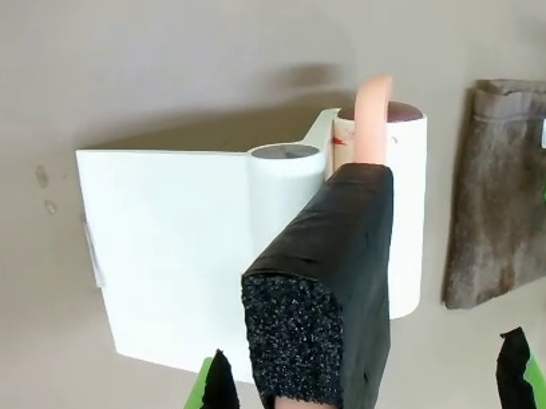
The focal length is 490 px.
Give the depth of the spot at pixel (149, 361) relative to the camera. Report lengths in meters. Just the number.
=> 0.243
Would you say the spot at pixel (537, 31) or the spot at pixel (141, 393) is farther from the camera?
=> spot at pixel (537, 31)
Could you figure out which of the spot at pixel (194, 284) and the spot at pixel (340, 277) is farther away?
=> spot at pixel (194, 284)
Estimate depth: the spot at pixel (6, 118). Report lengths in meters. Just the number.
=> 0.183
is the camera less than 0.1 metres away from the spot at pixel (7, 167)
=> Nope
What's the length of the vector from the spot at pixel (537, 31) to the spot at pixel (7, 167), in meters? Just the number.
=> 0.357
